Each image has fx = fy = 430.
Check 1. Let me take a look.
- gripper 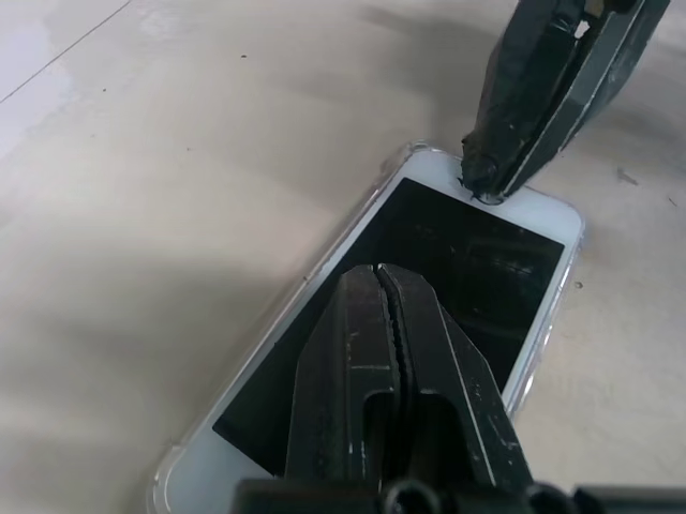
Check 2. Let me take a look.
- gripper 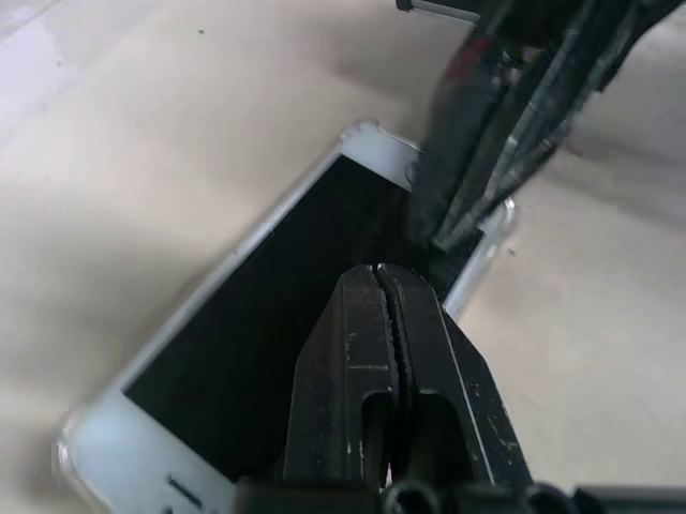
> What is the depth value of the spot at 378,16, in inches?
6.4
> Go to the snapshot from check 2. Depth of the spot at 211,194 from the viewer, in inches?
5.0
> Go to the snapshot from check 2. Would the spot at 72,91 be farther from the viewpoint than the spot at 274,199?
yes
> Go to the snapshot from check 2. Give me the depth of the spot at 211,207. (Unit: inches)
4.9
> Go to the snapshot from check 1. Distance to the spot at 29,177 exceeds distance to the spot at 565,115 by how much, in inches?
0.9
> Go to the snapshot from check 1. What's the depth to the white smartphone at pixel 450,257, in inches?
4.5
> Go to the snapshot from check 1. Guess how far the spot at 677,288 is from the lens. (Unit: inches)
4.7
